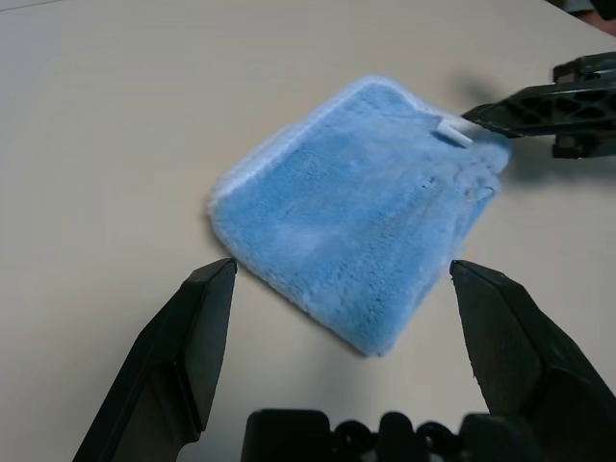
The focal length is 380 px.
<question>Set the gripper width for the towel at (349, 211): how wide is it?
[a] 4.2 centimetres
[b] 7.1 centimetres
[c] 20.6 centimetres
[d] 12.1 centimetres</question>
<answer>d</answer>
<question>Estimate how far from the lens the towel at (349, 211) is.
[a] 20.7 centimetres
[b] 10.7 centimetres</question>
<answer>a</answer>
